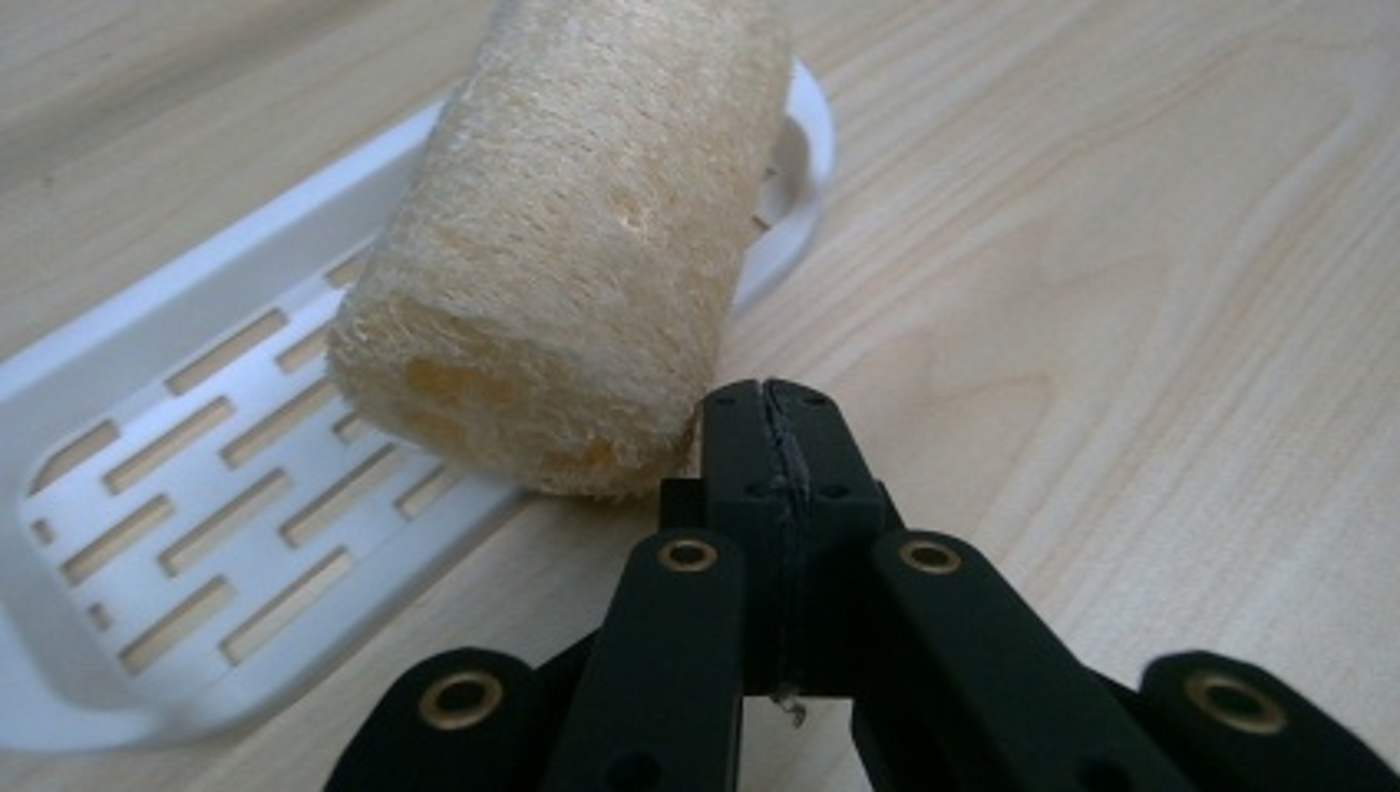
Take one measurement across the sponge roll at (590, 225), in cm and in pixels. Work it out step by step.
Physical size: about 4.6 cm
Opposite edges: (420, 168), (736, 274)
Size in the image = sqrt((736 - 420)^2 + (274 - 168)^2) = 333 px
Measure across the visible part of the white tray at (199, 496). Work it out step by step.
Physical size: about 6.7 cm
Opposite edges: (135, 288), (352, 643)
Size in the image = sqrt((352 - 135)^2 + (643 - 288)^2) = 416 px
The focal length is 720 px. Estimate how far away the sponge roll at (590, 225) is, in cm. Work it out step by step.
Depth = focal length * physical size / size in the image = 720 * 4.6 / 333 = 9.9 cm
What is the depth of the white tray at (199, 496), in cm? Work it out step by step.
Depth = focal length * physical size / size in the image = 720 * 6.7 / 416 = 11.6 cm
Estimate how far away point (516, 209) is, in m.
0.089
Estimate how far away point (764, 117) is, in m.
0.113
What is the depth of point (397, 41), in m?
0.160
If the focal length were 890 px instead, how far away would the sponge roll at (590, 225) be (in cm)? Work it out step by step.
Depth = focal length * physical size / size in the image = 890 * 4.6 / 333 = 12.3 cm
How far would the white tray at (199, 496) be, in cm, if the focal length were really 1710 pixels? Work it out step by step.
Depth = focal length * physical size / size in the image = 1710 * 6.7 / 416 = 27.5 cm
